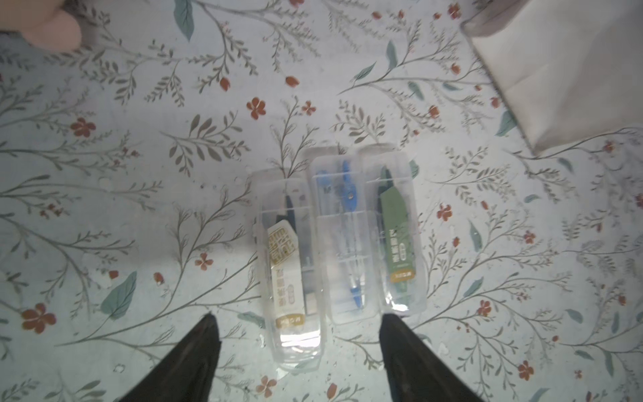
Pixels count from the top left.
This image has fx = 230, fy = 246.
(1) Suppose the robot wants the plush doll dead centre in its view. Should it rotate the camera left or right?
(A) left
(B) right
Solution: (A)
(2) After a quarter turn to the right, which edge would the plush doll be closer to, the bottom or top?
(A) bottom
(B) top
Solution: (B)
